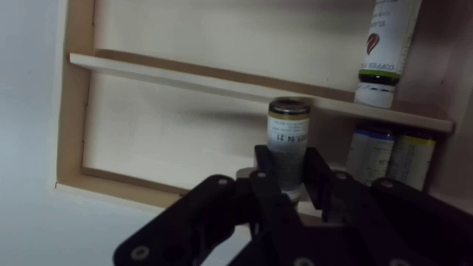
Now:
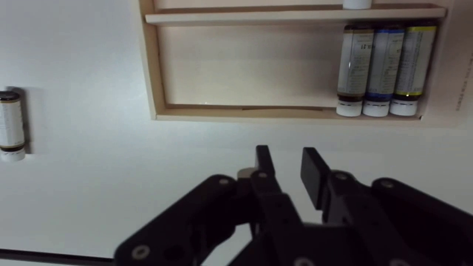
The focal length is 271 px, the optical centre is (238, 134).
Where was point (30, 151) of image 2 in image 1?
out of view
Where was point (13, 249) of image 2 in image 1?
out of view
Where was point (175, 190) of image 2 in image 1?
out of view
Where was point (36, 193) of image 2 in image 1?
out of view
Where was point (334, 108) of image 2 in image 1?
hidden
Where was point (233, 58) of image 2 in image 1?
hidden
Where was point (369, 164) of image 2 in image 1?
out of view
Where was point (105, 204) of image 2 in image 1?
out of view
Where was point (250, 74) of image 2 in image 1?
hidden
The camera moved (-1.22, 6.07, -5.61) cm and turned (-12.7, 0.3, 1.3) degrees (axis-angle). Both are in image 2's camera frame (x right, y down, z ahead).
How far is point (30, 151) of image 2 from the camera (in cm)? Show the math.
Match in image 1: out of view, so can't triangulate
Estimated depth ≈ 32.4 cm
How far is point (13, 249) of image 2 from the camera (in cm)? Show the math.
Match in image 1: out of view, so can't triangulate
Estimated depth ≈ 39.7 cm
